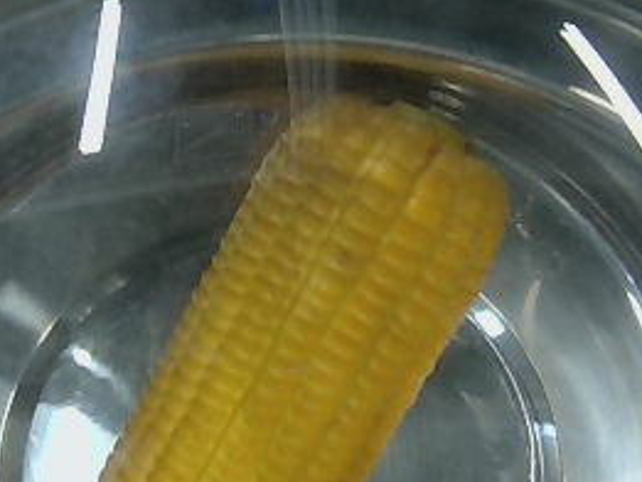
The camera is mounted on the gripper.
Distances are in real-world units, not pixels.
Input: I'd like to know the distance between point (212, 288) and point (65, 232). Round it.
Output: 4 centimeters
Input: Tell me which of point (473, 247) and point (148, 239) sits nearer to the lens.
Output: point (473, 247)
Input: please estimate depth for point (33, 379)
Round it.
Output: 26 centimeters
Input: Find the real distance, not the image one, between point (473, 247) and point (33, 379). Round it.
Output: 11 centimeters
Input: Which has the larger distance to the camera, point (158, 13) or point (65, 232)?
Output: point (65, 232)
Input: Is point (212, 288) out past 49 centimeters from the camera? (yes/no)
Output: no
